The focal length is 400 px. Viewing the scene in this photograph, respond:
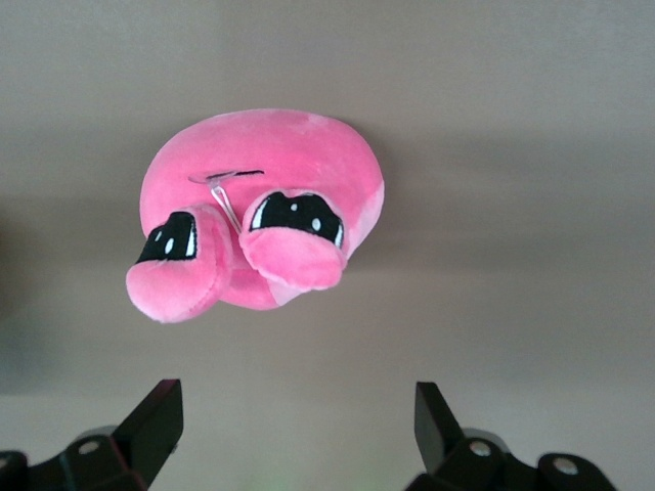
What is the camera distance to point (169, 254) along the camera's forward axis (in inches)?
7.68

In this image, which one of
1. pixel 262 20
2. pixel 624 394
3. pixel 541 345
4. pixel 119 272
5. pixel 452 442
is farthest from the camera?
pixel 624 394

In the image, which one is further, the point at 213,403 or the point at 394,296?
the point at 213,403

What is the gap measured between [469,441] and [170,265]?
0.149 meters

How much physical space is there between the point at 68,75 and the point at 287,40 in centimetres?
19.1

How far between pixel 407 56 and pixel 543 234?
0.219 meters

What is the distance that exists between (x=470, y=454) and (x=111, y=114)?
38.0 centimetres

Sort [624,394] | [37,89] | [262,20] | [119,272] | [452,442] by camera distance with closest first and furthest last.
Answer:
1. [452,442]
2. [262,20]
3. [37,89]
4. [119,272]
5. [624,394]

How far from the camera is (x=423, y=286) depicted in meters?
0.419

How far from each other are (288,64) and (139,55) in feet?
0.410

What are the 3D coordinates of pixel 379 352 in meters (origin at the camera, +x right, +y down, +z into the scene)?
(0.056, 0.121, 0.456)

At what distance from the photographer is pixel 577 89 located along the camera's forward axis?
1.109ft

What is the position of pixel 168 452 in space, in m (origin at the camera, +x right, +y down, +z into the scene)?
(-0.056, 0.071, 0.135)

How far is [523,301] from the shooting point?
1.396ft

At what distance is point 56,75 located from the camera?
336mm

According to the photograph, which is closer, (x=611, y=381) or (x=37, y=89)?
(x=37, y=89)

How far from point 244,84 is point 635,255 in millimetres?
419

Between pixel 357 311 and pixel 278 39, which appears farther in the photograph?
pixel 357 311

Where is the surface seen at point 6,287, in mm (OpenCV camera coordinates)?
(-350, 44, 424)

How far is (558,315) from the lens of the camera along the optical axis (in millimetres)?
433

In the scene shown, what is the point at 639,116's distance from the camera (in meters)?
0.347

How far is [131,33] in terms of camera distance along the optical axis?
1.060ft

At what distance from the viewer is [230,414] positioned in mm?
498
